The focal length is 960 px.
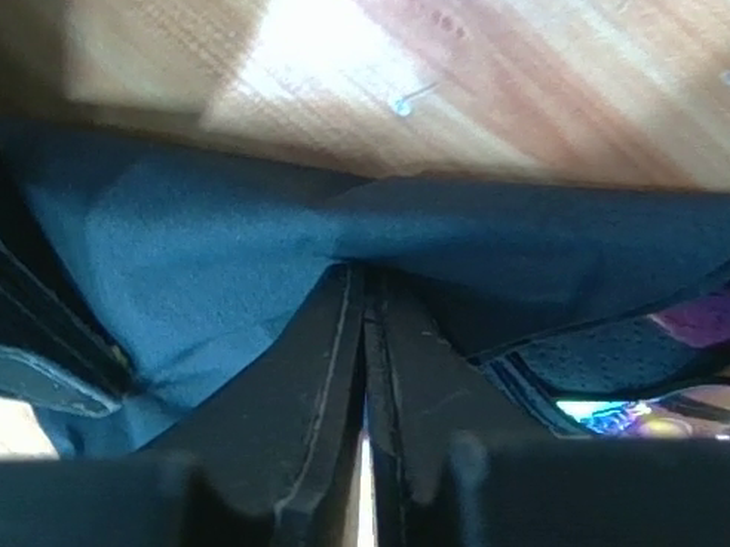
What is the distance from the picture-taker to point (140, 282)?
172 mm

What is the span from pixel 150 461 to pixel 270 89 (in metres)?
0.107

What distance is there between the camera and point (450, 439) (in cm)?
8.3

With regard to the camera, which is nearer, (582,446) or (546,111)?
(582,446)

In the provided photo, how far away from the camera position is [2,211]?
167mm

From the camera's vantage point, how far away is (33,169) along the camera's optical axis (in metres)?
0.169

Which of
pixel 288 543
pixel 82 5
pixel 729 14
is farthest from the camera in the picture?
pixel 82 5

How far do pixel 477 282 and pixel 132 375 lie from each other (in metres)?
0.093

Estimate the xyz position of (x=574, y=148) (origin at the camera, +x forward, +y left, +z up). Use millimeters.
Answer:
(119, -26, 16)

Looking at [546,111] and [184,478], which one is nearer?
[184,478]

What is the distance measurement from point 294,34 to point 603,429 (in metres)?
0.071

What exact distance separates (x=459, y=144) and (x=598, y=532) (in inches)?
3.87

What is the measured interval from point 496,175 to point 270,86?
0.037 m

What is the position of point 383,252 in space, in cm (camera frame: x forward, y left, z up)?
(13.6, -0.3, 0.3)

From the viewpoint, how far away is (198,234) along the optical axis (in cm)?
15.4

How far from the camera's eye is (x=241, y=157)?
15.2cm

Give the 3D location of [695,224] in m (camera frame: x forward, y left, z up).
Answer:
(0.111, -0.039, 0.006)

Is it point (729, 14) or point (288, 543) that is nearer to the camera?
point (288, 543)

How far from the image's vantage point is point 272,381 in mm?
99

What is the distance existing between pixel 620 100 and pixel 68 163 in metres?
0.098

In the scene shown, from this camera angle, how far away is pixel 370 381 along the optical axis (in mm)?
108

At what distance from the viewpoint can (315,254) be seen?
14.5 cm

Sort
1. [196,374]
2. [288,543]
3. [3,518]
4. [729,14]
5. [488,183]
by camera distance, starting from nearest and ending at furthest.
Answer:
[3,518] → [288,543] → [729,14] → [488,183] → [196,374]
